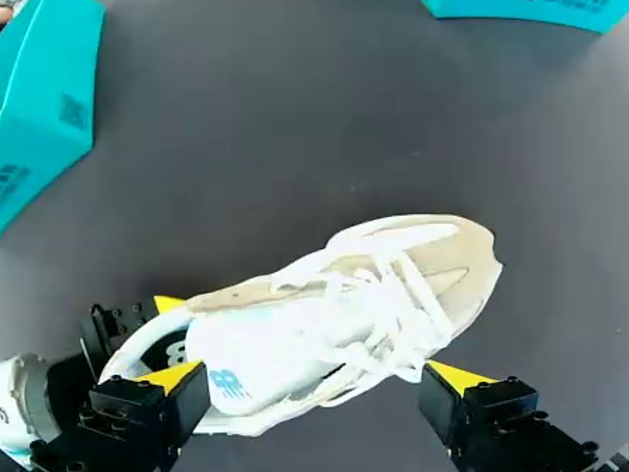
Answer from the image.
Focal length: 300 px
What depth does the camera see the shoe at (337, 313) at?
14.7 centimeters
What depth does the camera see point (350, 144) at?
23.9 centimeters
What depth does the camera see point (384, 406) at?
22.3 centimeters
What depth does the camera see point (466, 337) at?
22.0 centimeters
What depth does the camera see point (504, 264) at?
22.0 centimeters
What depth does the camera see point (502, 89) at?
22.7 centimeters
